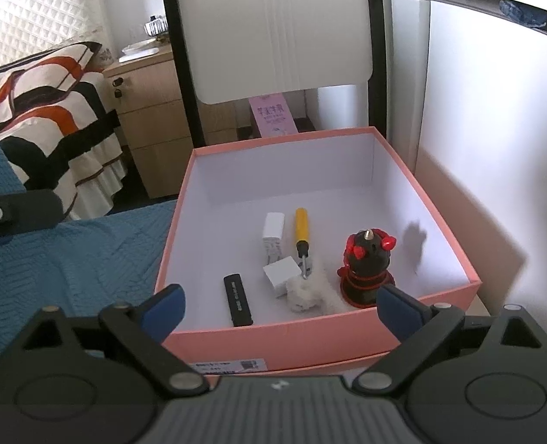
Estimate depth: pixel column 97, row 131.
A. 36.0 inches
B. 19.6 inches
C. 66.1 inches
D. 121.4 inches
A. 36.0 inches
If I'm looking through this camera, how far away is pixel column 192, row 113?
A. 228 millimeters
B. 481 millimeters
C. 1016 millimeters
B. 481 millimeters
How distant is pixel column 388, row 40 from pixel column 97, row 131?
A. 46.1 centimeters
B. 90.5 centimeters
B. 90.5 centimeters
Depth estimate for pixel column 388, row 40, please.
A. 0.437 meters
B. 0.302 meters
A. 0.437 meters
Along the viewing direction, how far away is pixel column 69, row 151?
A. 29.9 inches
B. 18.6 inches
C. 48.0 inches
A. 29.9 inches
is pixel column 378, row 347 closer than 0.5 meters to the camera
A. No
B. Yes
B. Yes
